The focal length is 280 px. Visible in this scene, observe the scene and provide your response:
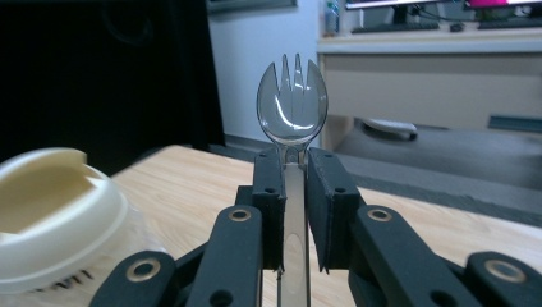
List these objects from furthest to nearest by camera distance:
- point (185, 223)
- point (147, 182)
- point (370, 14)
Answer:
point (370, 14)
point (147, 182)
point (185, 223)

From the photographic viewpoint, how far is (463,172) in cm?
149.1

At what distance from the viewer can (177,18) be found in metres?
1.480

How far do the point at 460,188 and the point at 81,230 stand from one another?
5.213ft

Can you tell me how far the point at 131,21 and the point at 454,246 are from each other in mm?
1677

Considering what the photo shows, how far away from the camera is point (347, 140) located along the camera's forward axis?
1.967 m

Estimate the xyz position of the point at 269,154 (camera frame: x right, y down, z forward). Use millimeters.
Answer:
(-1, 0, 112)

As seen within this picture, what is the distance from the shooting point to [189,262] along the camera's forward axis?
0.216 ft

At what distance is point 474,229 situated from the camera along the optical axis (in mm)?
395

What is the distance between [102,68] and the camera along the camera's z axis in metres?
1.402

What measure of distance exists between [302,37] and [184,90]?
2.453 feet

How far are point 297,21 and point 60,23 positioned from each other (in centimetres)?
109.1

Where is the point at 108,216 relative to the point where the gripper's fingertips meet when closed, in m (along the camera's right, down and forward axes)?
(-0.172, 0.057, 0.164)

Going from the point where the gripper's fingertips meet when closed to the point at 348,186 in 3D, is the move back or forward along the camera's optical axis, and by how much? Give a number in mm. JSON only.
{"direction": "back", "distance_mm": 32}

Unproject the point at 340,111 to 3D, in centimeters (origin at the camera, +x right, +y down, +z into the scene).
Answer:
(39.3, -23.1, 155.8)

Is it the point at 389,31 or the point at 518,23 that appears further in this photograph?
the point at 389,31

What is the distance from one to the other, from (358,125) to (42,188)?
81.89 inches

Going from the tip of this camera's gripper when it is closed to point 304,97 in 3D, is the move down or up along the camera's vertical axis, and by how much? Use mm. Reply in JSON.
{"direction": "up", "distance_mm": 38}

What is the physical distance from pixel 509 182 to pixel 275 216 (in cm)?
176.3

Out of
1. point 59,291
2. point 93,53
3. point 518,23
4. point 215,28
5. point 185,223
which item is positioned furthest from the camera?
point 215,28

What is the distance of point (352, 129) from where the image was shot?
2.096 meters

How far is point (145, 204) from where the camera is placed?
1.753 ft

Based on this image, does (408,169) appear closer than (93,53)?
No

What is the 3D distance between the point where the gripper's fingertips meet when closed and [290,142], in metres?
0.034

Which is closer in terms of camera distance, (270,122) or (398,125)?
(270,122)

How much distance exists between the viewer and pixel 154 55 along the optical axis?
1596 mm

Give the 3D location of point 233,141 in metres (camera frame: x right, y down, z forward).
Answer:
(-0.273, -0.087, 2.045)
